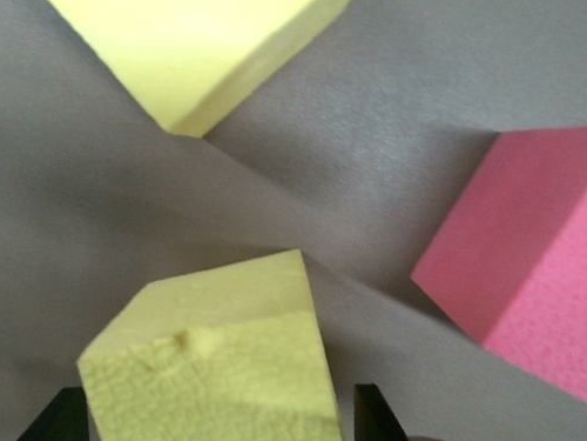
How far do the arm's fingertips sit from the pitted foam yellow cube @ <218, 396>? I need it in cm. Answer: 6.3
